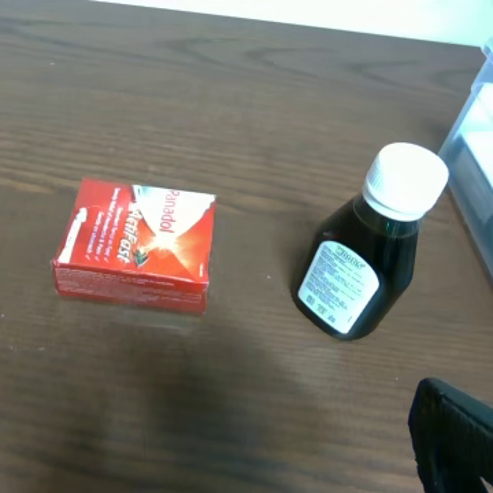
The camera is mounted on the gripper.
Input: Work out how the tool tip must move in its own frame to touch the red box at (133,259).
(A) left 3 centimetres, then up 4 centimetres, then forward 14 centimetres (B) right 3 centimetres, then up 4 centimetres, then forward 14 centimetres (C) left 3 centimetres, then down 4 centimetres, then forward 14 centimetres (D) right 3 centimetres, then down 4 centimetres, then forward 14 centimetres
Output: (C)
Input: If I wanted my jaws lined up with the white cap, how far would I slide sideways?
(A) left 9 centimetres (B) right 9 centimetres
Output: (B)
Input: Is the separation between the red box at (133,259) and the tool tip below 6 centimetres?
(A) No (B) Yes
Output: (A)
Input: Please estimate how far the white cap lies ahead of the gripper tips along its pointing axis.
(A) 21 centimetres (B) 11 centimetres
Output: (B)
